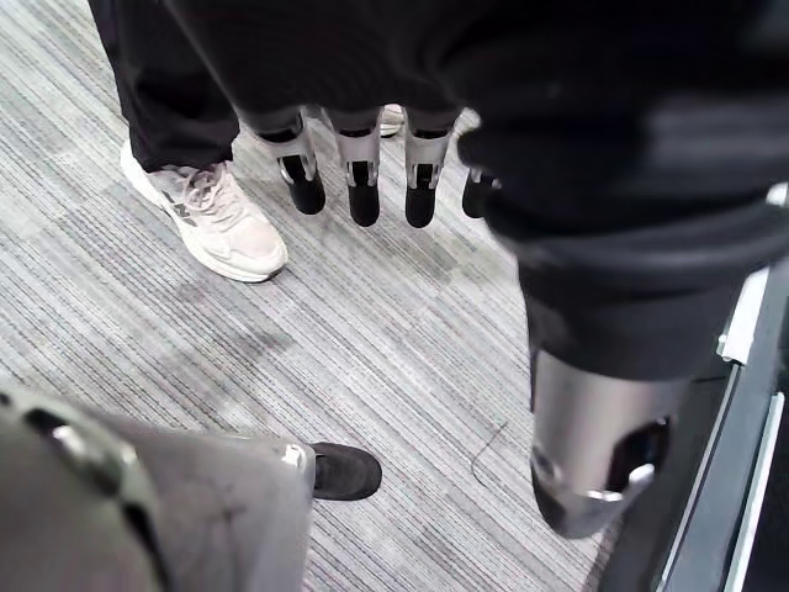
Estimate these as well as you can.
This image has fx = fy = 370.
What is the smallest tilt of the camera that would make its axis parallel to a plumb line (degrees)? 28
